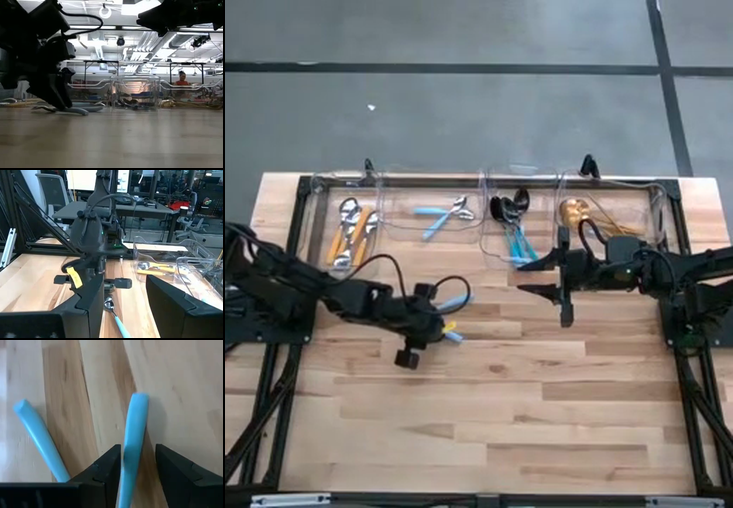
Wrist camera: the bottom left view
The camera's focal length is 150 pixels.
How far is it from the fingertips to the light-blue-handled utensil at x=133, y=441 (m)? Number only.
0.010
